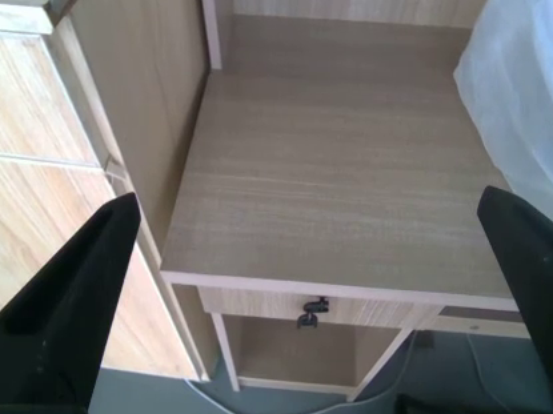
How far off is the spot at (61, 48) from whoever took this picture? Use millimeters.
~284 mm
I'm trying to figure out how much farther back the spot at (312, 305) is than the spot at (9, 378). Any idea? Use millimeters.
~388 mm
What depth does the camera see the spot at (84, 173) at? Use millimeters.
~371 mm
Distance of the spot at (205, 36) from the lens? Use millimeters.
~589 mm
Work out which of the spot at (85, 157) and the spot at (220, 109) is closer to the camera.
The spot at (85, 157)
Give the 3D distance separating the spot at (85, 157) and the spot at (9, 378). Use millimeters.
~312 mm
